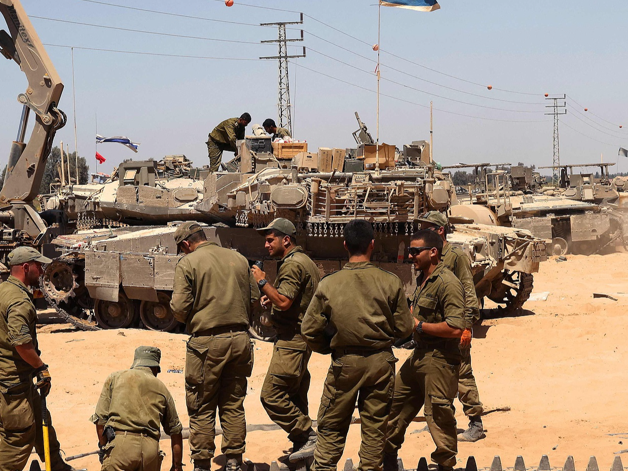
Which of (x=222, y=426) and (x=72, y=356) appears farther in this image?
(x=72, y=356)

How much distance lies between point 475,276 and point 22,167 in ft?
29.4

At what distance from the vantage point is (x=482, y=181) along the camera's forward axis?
31.1 metres

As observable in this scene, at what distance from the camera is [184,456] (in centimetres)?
796

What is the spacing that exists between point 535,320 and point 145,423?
11.0m

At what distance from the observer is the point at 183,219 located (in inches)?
698

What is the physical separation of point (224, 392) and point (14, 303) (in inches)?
68.3

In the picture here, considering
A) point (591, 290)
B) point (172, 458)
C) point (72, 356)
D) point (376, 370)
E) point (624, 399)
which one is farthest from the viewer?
point (591, 290)

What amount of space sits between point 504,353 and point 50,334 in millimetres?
7888

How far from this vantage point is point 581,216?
28766mm

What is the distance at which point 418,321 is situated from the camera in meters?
6.57

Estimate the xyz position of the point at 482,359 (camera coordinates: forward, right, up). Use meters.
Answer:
(13.12, 2.50, -1.84)

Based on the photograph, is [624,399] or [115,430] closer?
[115,430]

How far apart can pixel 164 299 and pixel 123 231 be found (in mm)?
2037

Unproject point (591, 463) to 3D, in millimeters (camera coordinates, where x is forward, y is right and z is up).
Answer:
(6546, 2057, -1692)

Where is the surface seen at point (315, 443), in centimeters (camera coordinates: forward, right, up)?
(739, 1, -173)

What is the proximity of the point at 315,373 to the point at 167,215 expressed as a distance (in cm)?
655

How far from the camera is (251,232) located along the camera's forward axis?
638 inches

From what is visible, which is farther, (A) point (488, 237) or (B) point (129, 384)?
(A) point (488, 237)

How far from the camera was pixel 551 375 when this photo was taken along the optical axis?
11.8m

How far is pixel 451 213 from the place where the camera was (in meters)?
22.1

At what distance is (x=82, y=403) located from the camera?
10824 millimetres

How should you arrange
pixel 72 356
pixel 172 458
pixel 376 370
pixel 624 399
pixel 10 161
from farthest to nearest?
pixel 10 161
pixel 72 356
pixel 624 399
pixel 172 458
pixel 376 370
